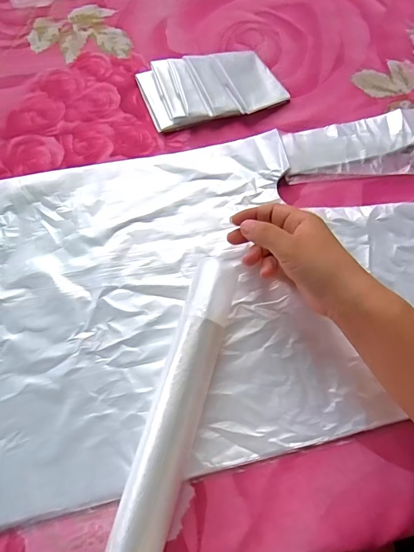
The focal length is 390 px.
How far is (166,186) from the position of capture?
1.315ft

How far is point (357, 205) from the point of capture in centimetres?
40.4

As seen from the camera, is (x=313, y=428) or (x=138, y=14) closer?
(x=313, y=428)

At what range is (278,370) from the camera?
34.6cm

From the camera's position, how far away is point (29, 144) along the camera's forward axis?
16.39 inches

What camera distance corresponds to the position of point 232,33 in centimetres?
48.0

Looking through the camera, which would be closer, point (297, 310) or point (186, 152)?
point (297, 310)

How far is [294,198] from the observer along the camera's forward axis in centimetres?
40.5

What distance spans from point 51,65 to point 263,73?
0.246m

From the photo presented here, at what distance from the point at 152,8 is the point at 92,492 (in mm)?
540

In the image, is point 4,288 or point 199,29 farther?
point 199,29

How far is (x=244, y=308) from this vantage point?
364mm

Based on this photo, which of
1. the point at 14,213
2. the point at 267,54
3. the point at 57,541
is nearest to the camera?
the point at 57,541

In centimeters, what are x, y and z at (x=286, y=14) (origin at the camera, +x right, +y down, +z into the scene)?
(9.8, -32.4, 48.3)

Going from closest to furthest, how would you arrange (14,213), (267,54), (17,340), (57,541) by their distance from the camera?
(57,541), (17,340), (14,213), (267,54)

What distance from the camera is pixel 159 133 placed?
0.428 meters

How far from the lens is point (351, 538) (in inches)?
12.05

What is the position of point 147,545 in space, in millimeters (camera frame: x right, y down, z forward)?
(-41, 188, 272)

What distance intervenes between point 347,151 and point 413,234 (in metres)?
0.113

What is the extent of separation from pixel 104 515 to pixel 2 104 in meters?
0.424

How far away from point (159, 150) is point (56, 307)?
19.8cm

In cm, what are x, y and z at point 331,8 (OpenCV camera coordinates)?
(15.6, -33.6, 48.9)

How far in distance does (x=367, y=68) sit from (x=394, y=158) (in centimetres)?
13.2
